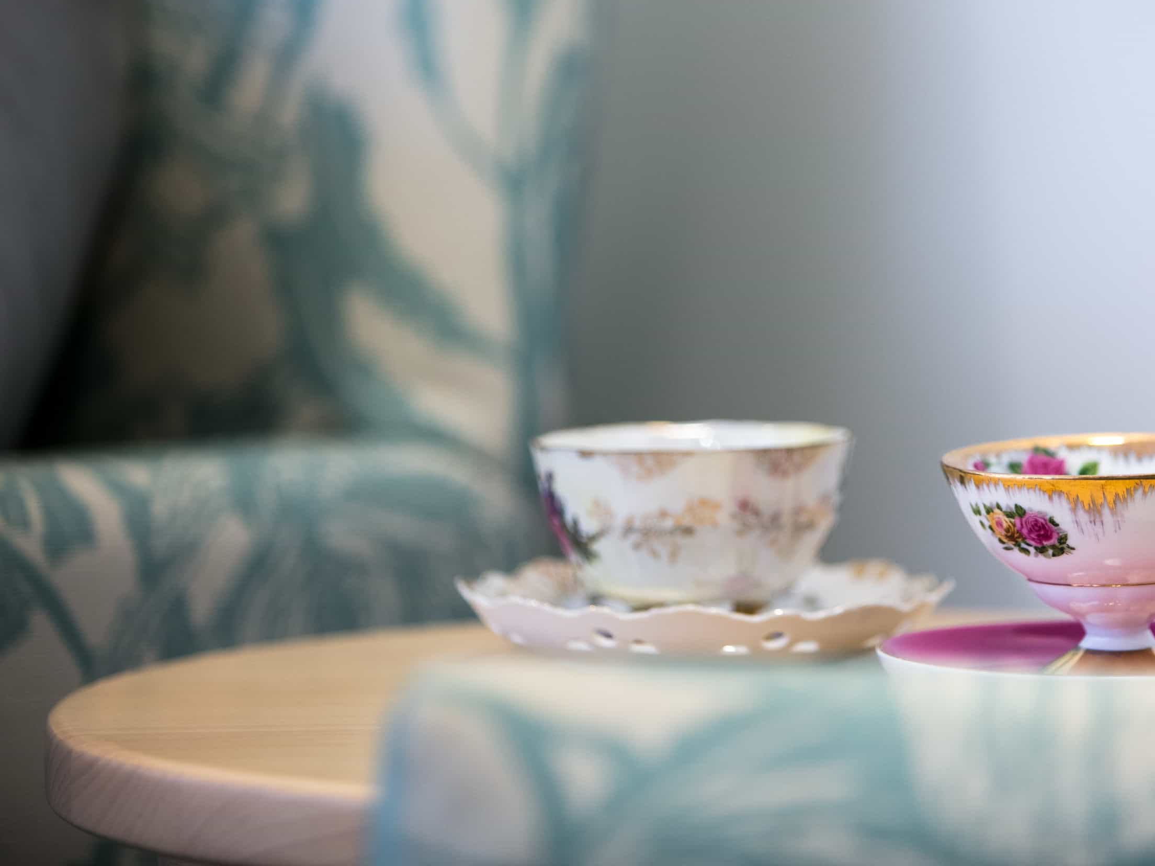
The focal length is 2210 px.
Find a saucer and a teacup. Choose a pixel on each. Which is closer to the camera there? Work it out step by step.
Saucer: pixel (711, 623), depth ≈ 68.7 cm
Teacup: pixel (1113, 524), depth ≈ 60.1 cm
Depths: 60.1 < 68.7
Closer to the camera: teacup
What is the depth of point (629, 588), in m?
0.723
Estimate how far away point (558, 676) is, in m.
0.400
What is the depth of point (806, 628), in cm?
69.9
